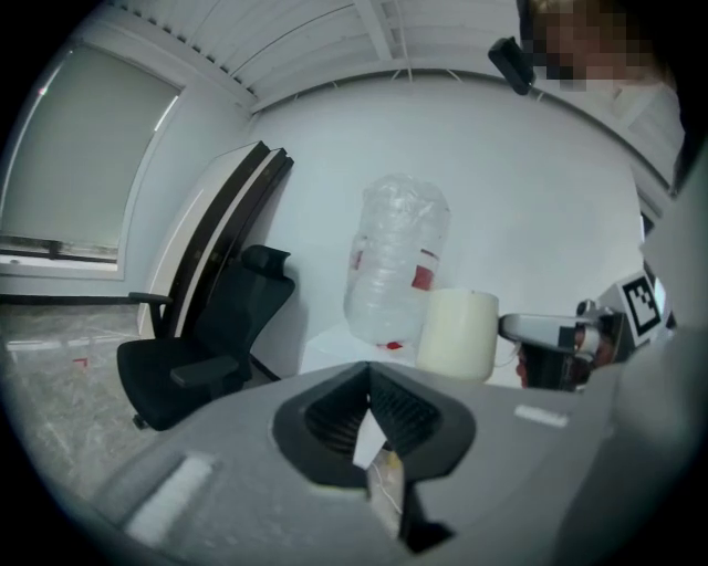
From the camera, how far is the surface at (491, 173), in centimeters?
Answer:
The camera is 64 centimeters from the surface at (491, 173).
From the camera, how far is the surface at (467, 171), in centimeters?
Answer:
The camera is 68 centimeters from the surface at (467, 171).
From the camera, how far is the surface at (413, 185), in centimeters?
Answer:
The camera is 37 centimeters from the surface at (413, 185).
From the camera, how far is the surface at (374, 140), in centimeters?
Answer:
The camera is 87 centimeters from the surface at (374, 140).
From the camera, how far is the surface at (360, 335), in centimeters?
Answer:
The camera is 44 centimeters from the surface at (360, 335).
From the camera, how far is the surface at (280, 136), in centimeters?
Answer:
The camera is 118 centimeters from the surface at (280, 136).
